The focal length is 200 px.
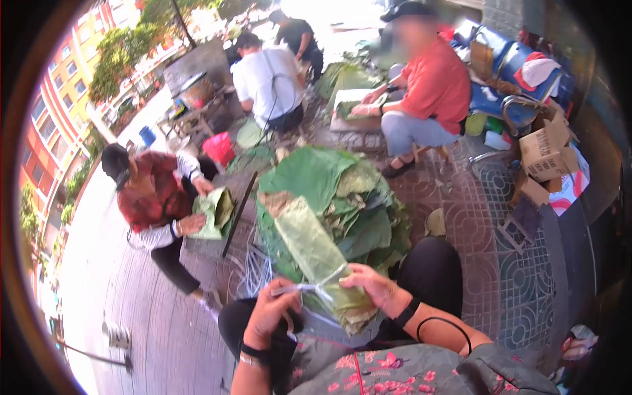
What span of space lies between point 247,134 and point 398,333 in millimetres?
1820

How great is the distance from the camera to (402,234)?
35.96 inches

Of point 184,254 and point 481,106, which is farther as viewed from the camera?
point 184,254

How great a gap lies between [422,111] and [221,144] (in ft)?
4.764

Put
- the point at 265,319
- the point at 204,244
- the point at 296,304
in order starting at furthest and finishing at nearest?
1. the point at 204,244
2. the point at 296,304
3. the point at 265,319

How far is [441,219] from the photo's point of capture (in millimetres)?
941

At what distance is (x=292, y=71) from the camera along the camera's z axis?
1.031 m

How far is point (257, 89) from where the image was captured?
1.025 meters

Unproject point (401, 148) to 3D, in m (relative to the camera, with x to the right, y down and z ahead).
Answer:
(0.358, -0.244, 0.904)

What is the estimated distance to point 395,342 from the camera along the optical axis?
1.073 ft

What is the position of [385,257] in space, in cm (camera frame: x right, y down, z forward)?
(26.1, 25.8, 83.9)

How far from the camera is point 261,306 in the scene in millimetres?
336

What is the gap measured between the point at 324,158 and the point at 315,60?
5.753 feet

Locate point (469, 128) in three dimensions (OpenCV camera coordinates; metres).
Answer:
(1.112, -0.549, 1.215)

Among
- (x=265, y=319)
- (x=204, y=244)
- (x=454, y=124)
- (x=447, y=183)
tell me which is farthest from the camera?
(x=447, y=183)

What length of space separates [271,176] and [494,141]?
1.537m

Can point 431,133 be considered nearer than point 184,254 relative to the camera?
Yes

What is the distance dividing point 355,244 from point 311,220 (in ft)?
0.920

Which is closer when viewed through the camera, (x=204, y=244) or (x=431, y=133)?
(x=204, y=244)

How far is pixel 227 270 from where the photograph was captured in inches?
40.73

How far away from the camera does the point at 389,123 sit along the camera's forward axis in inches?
31.93

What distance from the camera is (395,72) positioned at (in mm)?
1064

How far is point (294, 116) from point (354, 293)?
1238 millimetres
